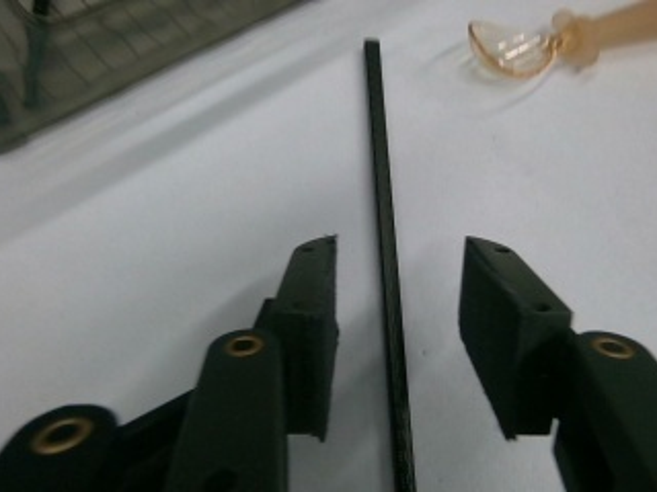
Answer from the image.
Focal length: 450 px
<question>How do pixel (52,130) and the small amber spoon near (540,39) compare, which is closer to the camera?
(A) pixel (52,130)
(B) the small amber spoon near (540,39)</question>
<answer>A</answer>
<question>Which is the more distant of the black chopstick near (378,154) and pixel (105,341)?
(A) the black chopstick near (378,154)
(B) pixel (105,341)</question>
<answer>A</answer>
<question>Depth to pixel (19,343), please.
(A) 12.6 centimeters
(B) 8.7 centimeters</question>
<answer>A</answer>
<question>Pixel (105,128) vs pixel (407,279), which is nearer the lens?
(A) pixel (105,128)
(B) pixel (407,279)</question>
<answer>B</answer>
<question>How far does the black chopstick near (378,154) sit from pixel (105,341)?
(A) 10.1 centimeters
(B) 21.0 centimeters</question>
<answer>A</answer>
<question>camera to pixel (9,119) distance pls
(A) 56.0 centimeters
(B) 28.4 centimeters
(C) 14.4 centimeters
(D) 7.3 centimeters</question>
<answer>C</answer>
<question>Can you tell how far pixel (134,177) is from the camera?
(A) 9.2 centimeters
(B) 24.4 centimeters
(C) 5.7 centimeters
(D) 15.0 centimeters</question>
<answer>D</answer>
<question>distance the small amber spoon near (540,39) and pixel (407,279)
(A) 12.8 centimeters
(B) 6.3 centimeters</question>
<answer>A</answer>
